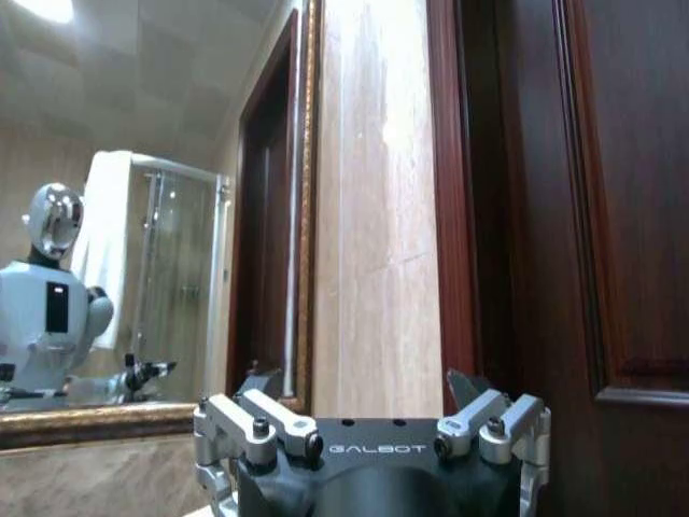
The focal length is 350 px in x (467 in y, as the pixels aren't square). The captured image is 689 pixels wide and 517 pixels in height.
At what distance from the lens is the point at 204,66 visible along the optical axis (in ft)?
6.61

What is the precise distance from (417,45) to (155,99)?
1.87 meters

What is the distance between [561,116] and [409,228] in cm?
30.5

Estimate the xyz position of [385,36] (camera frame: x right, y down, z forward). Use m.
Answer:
(0.095, -0.429, 0.889)

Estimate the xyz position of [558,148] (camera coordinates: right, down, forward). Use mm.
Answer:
(349, -142, 584)

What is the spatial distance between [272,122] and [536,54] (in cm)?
139.0

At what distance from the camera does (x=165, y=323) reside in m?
1.71

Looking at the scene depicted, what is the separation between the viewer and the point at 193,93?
7.096ft

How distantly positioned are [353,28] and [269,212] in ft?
2.71

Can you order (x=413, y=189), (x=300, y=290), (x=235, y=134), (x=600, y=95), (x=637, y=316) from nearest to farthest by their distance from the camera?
(x=637, y=316)
(x=600, y=95)
(x=413, y=189)
(x=300, y=290)
(x=235, y=134)

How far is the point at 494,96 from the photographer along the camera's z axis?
26.04 inches

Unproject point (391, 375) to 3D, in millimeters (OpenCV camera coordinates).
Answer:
(90, 177, 736)

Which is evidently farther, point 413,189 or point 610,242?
point 413,189

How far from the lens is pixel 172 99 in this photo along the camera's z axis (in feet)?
7.05

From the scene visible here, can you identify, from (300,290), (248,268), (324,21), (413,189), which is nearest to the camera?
(413,189)

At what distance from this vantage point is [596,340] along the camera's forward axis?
0.51 m

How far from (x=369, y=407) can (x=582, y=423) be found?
0.41 metres

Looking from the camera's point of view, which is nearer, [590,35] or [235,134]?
[590,35]

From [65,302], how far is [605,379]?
1422 mm

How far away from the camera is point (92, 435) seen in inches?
24.91

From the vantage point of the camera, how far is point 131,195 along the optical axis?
222.5cm

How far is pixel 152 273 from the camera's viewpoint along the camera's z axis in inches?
73.26

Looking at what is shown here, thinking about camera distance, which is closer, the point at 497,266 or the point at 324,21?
the point at 497,266
